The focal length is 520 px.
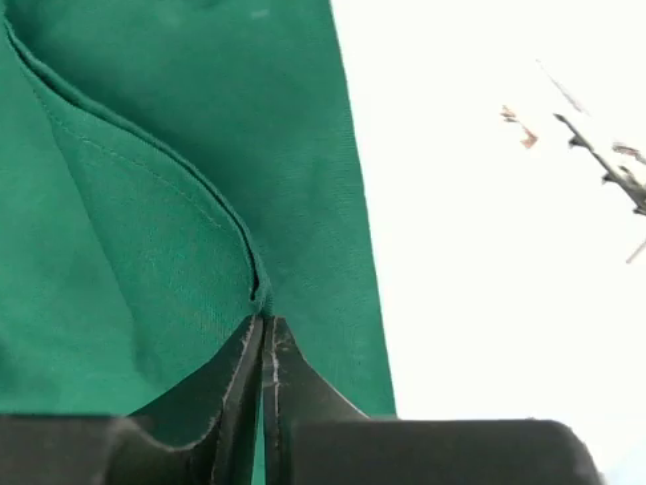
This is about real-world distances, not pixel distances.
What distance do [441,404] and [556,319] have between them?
0.074m

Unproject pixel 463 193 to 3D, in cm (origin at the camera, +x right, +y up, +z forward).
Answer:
(6.2, 2.2, 23.8)

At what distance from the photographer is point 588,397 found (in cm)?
30.1

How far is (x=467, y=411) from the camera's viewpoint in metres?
0.281

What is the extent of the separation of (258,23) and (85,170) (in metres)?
0.082

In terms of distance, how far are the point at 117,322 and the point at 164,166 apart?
68mm

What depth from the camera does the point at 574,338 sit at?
28.4 cm

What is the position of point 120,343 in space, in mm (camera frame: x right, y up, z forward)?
(-83, -41, 206)

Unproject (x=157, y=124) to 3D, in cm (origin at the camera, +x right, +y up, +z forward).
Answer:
(-6.1, 4.3, 19.0)

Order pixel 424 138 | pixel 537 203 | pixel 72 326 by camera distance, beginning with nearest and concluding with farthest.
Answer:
pixel 72 326, pixel 424 138, pixel 537 203

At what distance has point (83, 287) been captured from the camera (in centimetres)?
19.8

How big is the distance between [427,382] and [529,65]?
0.154 metres

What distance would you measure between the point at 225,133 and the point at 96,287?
7.9cm

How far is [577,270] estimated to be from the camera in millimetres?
270

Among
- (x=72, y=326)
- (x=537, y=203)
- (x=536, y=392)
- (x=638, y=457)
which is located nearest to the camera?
(x=72, y=326)

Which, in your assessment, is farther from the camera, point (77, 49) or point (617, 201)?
point (617, 201)

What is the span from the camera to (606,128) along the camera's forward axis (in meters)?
0.249

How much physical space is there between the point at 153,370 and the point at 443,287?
138 millimetres

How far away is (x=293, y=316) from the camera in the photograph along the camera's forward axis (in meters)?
0.222

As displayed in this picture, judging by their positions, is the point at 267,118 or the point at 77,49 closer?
the point at 77,49

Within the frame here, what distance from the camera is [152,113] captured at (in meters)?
0.188

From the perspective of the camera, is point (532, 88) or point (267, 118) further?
point (532, 88)

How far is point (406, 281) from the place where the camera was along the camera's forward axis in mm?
243
